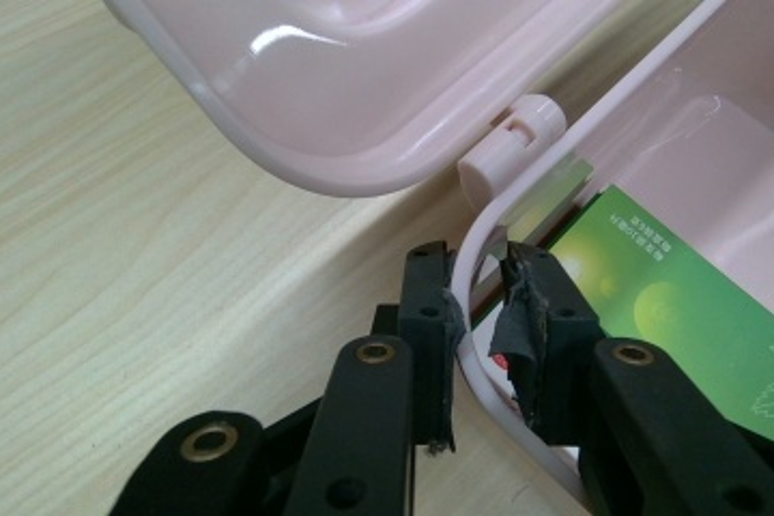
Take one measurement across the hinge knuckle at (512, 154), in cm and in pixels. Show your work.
Real span ≈ 1.2 cm
Edge pixels: (490, 132), (525, 167)
Span in pixels = √((525 − 490)² + (167 − 132)²) = 49 px
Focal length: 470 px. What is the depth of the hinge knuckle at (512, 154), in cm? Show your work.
Distance = focal length × real span ÷ span in pixels = 470 × 1.2 ÷ 49 = 11.5 cm
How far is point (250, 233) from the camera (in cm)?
20.8
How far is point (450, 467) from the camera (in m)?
0.181
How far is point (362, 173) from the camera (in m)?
0.089
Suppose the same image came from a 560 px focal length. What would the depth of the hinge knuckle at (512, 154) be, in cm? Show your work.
Distance = focal length × real span ÷ span in pixels = 560 × 1.2 ÷ 49 = 13.7 cm
